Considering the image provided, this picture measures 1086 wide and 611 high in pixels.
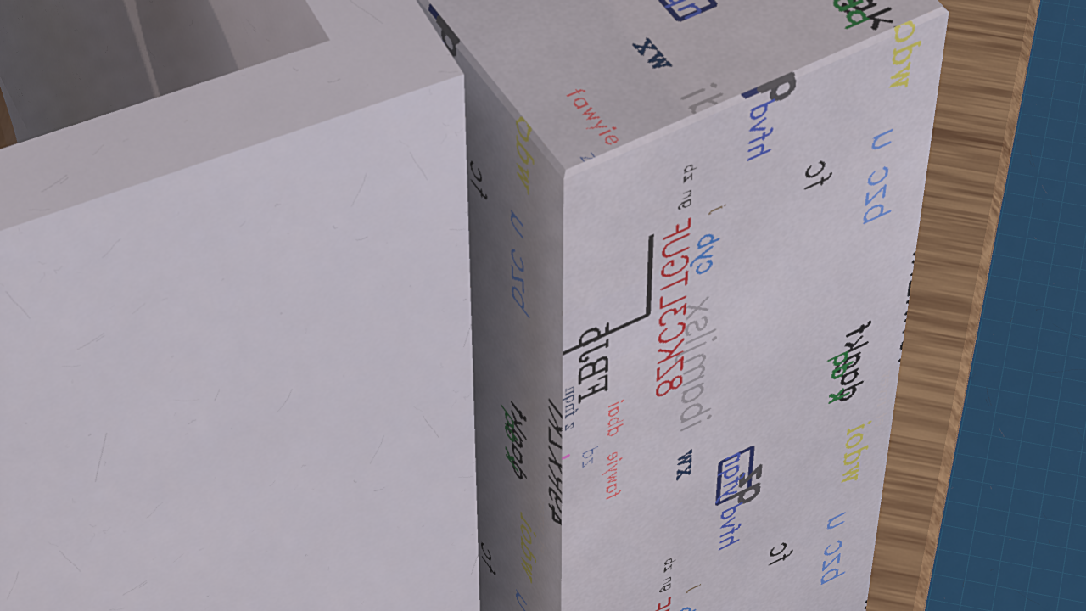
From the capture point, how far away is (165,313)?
0.423 meters

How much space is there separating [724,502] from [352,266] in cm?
10.5

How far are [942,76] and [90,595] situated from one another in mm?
324

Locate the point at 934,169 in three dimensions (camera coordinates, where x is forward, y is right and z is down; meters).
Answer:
(0.704, 0.091, -0.032)

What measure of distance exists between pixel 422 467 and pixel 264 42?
7.2cm

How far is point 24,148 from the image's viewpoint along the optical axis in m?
0.407

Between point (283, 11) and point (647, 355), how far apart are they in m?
0.079

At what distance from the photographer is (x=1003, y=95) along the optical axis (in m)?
0.720

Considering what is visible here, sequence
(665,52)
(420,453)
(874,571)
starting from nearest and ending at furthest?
(665,52)
(420,453)
(874,571)

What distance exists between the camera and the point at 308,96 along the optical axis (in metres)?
0.413

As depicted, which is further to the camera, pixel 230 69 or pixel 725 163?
pixel 230 69

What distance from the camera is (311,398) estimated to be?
452 mm

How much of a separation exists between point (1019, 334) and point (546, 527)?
3.393ft

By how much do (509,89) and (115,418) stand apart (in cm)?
7.3

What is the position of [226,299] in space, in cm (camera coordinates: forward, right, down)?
(42.7, -4.4, -0.1)

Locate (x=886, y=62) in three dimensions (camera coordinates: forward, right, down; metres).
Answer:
(0.450, 0.051, -0.036)

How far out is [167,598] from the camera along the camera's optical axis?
0.471 metres

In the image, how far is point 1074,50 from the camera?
1.633 m

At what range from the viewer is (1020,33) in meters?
0.733

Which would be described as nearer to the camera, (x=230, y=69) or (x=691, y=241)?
(x=691, y=241)

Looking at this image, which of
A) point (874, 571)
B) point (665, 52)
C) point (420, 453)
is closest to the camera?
point (665, 52)

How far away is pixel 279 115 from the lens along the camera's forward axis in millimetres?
411

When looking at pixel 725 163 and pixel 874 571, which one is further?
pixel 874 571
